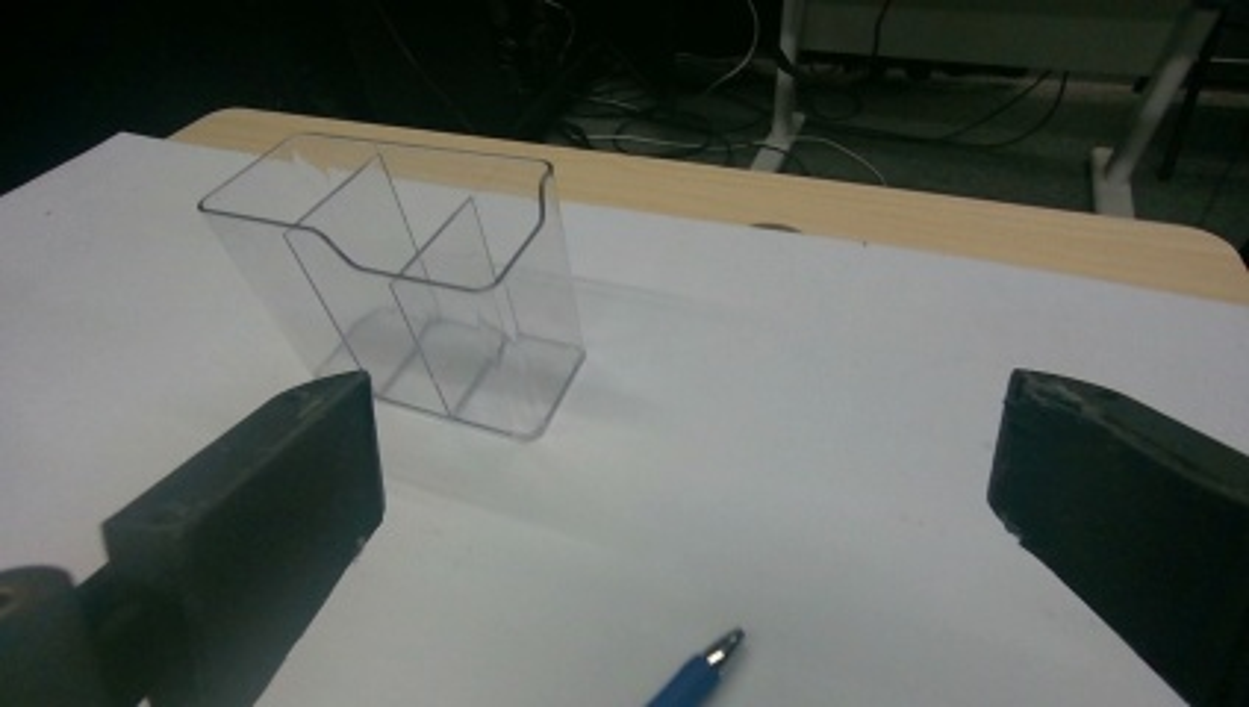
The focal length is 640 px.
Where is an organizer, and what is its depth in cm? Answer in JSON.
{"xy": [396, 245], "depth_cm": 28.5}
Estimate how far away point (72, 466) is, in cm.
28.8
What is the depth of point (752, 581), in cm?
22.5
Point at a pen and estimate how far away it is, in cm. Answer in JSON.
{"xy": [705, 676], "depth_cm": 19.6}
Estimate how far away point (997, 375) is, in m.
0.28
